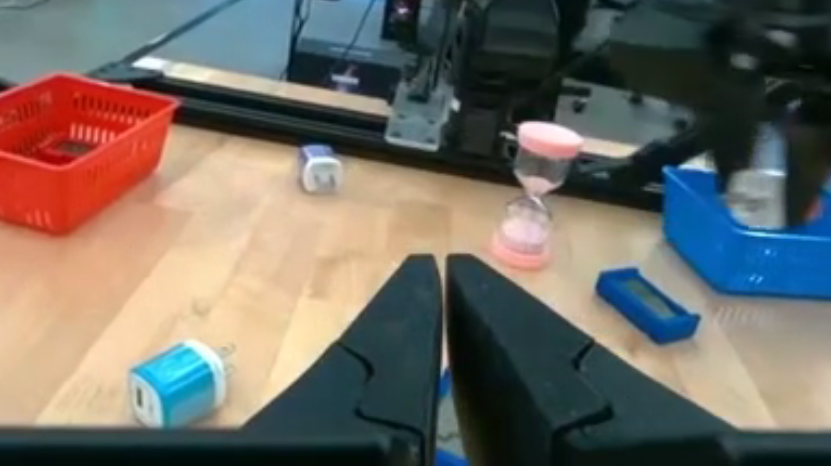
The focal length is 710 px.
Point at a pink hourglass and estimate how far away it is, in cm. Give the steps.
Pixel: (547, 150)
Endpoints: (517, 268), (553, 125)
Size in pixels = √((553 − 517)² + (268 − 125)²) = 147 px
True size ≈ 10.5 cm
Distance = focal length × true size / size in pixels = 710 × 10.5 / 147 = 50.7 cm
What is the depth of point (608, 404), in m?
0.061
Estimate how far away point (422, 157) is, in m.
0.642
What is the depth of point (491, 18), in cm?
58.9
